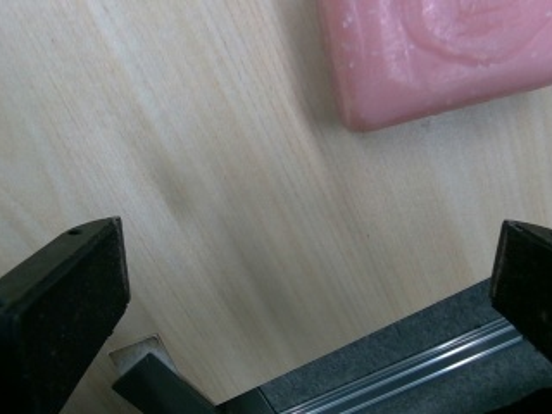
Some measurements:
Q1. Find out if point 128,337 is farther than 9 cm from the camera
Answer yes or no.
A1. Yes.

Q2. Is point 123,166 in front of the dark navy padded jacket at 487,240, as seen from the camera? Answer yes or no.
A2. Dark navy padded jacket not visible.

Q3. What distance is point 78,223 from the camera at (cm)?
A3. 13.3

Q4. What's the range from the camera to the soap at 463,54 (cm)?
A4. 9.8

